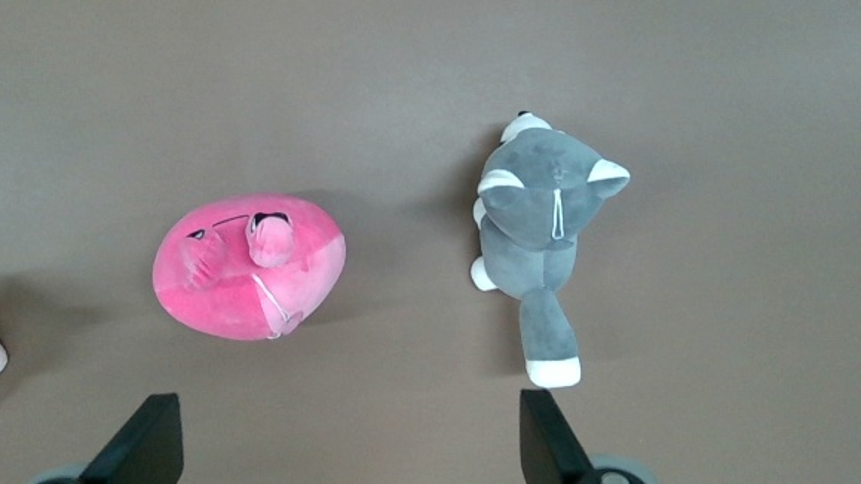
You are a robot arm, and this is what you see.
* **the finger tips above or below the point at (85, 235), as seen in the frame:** below
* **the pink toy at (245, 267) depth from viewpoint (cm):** 50.5
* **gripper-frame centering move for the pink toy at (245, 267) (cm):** left by 11.2; down by 4.6
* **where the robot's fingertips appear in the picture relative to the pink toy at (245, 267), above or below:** below
